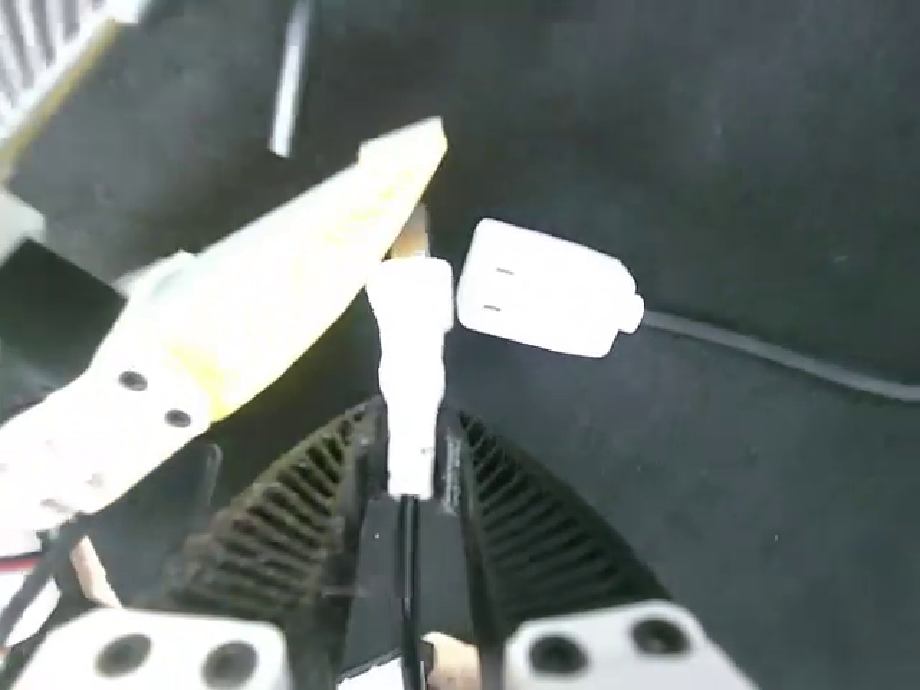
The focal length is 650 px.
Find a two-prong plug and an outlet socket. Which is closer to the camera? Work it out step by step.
Two-prong plug: pixel (410, 337), depth ~ 12.6 cm
Outlet socket: pixel (546, 288), depth ~ 19.0 cm
Comparison: 12.6 < 19.0
Closer: two-prong plug
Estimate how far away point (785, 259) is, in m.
0.20
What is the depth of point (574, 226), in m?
0.20
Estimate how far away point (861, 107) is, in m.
0.18
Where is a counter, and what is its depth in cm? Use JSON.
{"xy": [749, 143], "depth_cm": 18.8}
